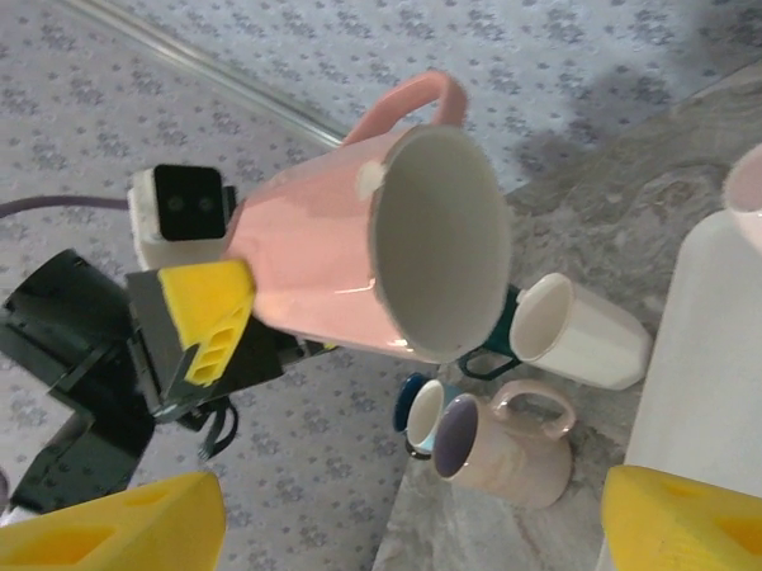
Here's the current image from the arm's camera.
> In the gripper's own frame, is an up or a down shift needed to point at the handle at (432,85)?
In the gripper's own frame, the vertical direction toward the handle at (432,85) is up.
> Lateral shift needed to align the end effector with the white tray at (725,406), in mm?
The side-to-side move that centers the gripper on the white tray at (725,406) is 239 mm to the right.
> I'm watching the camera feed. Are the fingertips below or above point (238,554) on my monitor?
The fingertips appear above point (238,554) in the 2D image.
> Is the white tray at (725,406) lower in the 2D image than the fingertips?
No.
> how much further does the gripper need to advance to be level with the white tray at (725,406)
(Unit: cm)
The forward distance from the fingertips along the gripper's pointing direction to the white tray at (725,406) is 23.0 cm.
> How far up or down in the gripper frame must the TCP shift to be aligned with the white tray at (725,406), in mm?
For the arm to point straight at the white tray at (725,406), its up/down shift in the gripper frame is 154 mm down.
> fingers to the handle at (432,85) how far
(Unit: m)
The straight-line distance between the gripper tips and the handle at (432,85) is 0.166 m.
